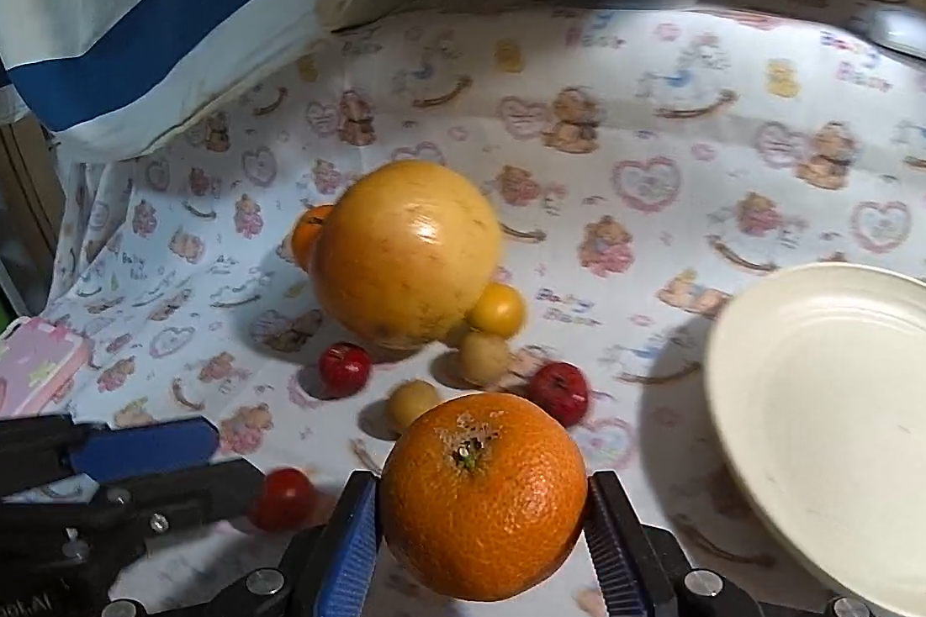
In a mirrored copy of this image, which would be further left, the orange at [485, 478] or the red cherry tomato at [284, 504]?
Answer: the orange
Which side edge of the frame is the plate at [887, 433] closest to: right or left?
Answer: right
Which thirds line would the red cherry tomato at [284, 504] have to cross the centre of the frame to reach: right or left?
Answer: right
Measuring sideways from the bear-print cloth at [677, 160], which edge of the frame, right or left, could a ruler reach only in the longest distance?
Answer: left
